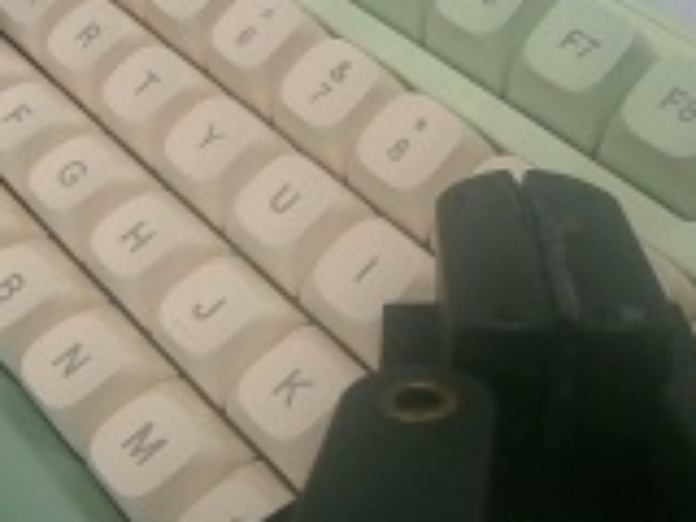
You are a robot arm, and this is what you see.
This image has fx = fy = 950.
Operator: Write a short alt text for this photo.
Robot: A black gripper over a keyboard with cream and pale green keys.
Operator: Give the 3D distance separating the spot at pixel (215, 254) and the keyboard at (184, 110). No need to be exact. Reply in plain English.
Robot: Around 3cm, point to point.
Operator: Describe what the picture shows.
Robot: A close-up, slightly blurry view shows a keyboard with cream letter and number keys and pale green function keys, partly covered by a black gripper.
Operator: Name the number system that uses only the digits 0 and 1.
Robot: Binary.
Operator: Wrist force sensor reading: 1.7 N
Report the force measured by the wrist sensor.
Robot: The wrist sensor measured a force of 1.7 N.
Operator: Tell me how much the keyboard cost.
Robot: Can't tell from the photo.
